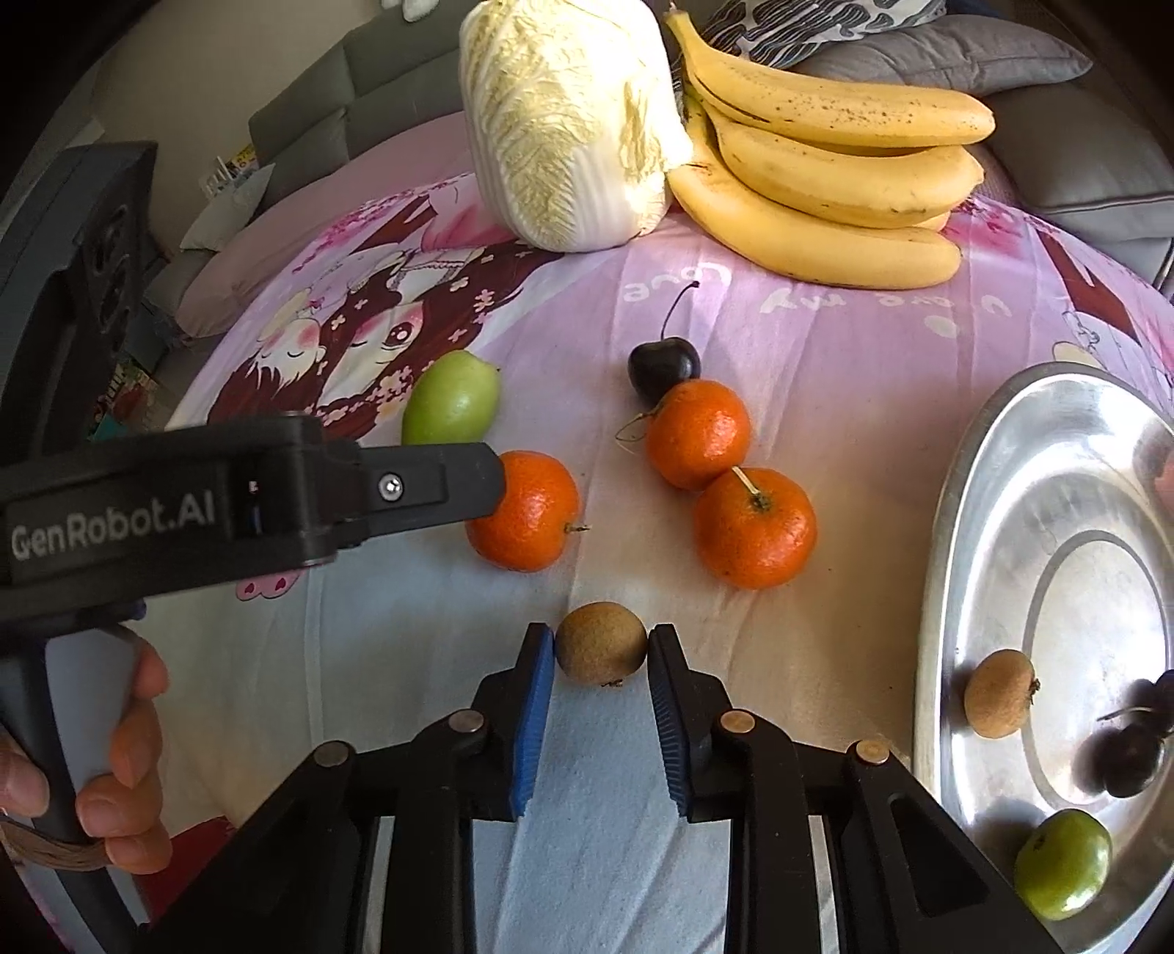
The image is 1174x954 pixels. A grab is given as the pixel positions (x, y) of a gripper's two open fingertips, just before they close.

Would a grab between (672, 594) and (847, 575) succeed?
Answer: No

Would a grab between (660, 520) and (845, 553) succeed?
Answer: Yes

